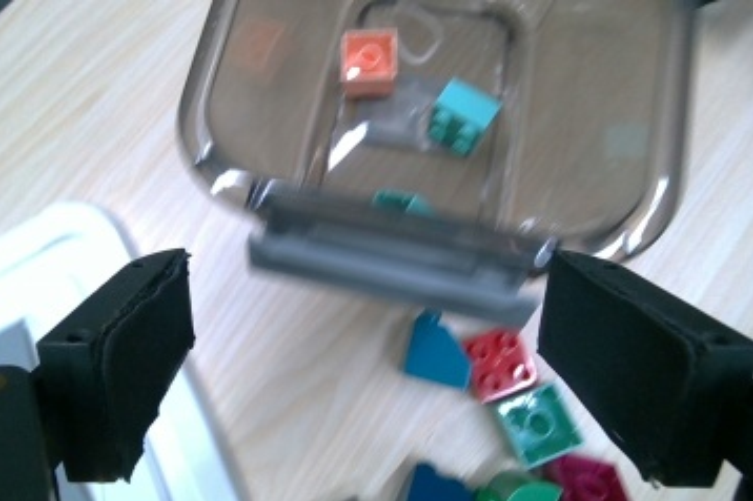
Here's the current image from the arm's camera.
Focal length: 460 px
If the image is given a quarter turn clockwise, would the orange block at x=367, y=45 end up above or below the teal block at x=531, y=413?
Above
Working left-to-right across the frame, which of the teal block at x=531, y=413 and the orange block at x=367, y=45 gets handled last, the teal block at x=531, y=413 or the orange block at x=367, y=45?
The teal block
